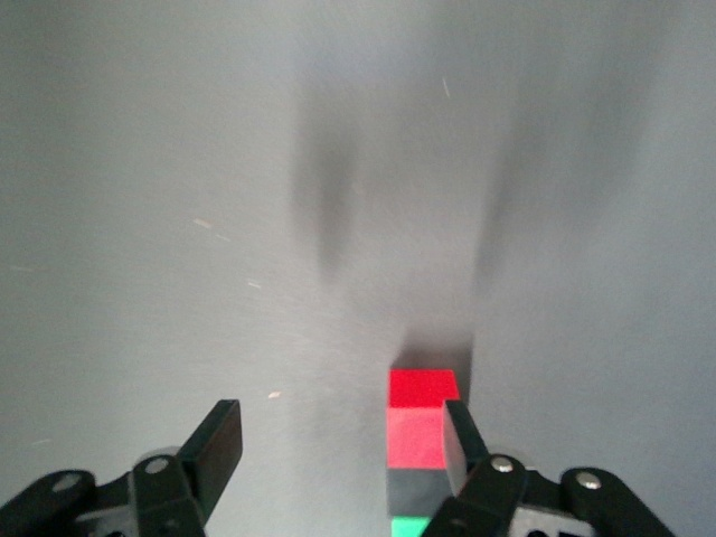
<question>Which one's nearer, the spot at pixel (431, 496) or the spot at pixel (488, 190)?</question>
<answer>The spot at pixel (488, 190) sits closer.</answer>
<question>What is the Euclidean distance between the spot at pixel (35, 18) and the spot at pixel (207, 490)?</question>
<answer>Just about 8.5 inches.</answer>
<question>Which is closer: the spot at pixel (152, 361), the spot at pixel (35, 18)?</question>
<answer>the spot at pixel (35, 18)</answer>
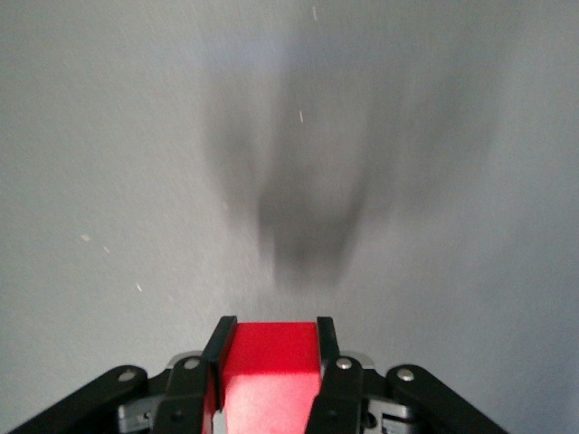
<question>Which one's nearer, the spot at pixel (517, 112) or the spot at pixel (469, 380)?</question>
<answer>The spot at pixel (517, 112) sits closer.</answer>
<question>What is the Euclidean distance between the spot at pixel (555, 368) and the spot at pixel (432, 61)?</question>
<answer>Just about 8.1 inches.</answer>
<question>Which is closer: the spot at pixel (149, 43), the spot at pixel (555, 368)?</question>
<answer>the spot at pixel (149, 43)</answer>
